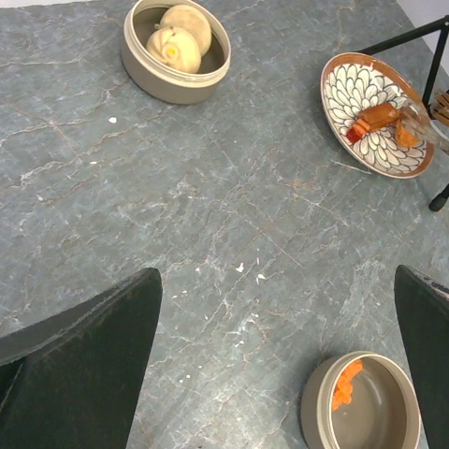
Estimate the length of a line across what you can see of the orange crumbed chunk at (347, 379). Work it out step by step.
Actual span ~ 4.8 cm
Edges: (338, 408), (354, 361)
Apparent span = sqrt((354 - 338)**2 + (408 - 361)**2) = 50 px
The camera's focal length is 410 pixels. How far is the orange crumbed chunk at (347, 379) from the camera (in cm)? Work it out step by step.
Distance = focal length * actual span / apparent span = 410 * 4.8 / 50 = 39.4 cm
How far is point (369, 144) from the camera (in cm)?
58.2
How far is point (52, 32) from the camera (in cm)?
42.1
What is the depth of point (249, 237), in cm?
44.5
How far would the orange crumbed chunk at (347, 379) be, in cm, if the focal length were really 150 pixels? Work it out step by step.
Distance = focal length * actual span / apparent span = 150 * 4.8 / 50 = 14.4 cm
